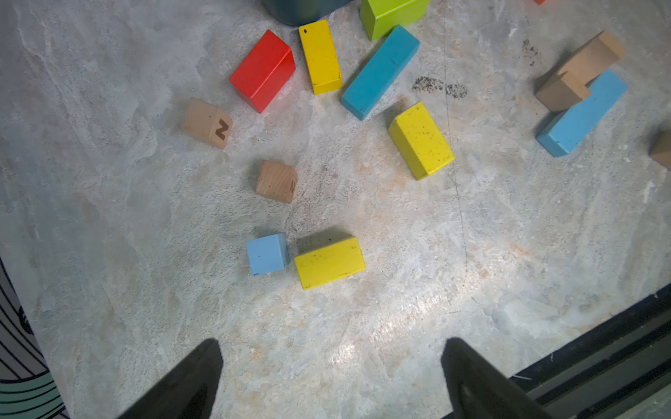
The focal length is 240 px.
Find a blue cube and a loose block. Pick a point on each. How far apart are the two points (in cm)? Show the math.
Blue cube: pixel (268, 254), depth ≈ 20.5 cm
Loose block: pixel (329, 262), depth ≈ 20.4 cm
Offset across the image ≈ 5.4 cm
Depth offset = 20.5 − 20.4 = 0.1 cm
Distance = √(offset across the image² + depth offset²) = √(5.4² + 0.1²) = 5.4 cm
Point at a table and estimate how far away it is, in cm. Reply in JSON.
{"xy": [145, 308], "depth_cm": 23.3}
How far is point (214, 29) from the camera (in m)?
0.24
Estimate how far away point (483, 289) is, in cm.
23.1
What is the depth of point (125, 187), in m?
0.24
